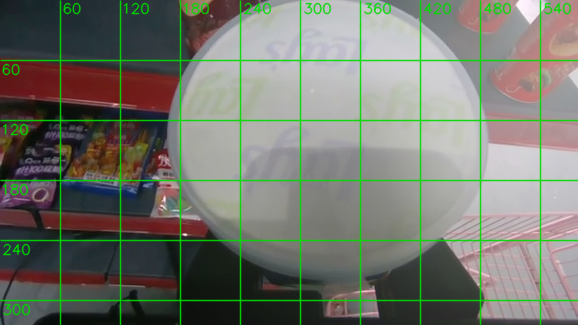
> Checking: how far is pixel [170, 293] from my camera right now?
about 1016 millimetres
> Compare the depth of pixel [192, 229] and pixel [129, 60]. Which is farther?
pixel [192, 229]
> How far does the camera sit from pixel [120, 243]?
about 1007 millimetres
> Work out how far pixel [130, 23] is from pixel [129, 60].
about 72 millimetres
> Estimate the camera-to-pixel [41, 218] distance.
about 655 millimetres
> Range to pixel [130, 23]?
about 357 millimetres
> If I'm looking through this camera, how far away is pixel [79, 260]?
about 970 millimetres
